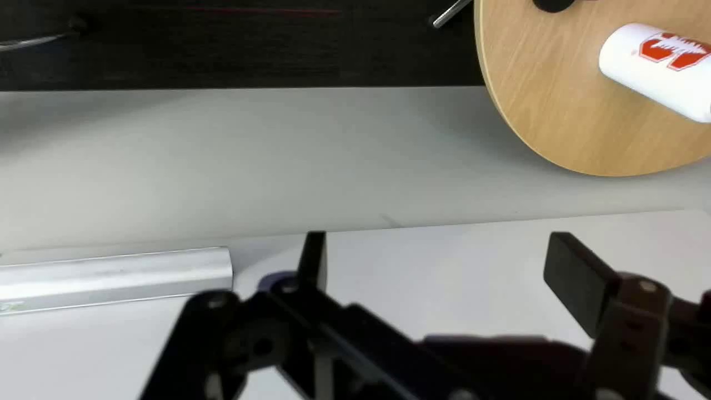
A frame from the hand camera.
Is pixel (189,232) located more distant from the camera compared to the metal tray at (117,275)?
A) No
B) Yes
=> B
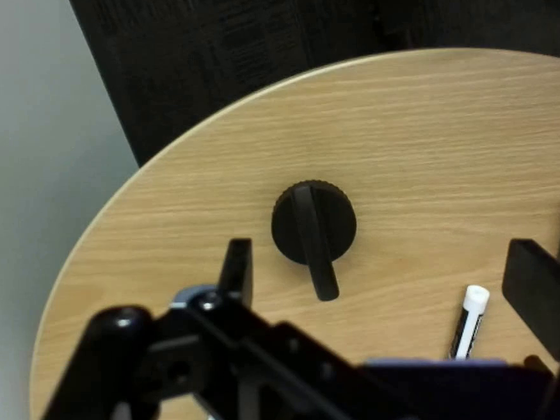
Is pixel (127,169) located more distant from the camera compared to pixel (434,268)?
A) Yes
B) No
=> A
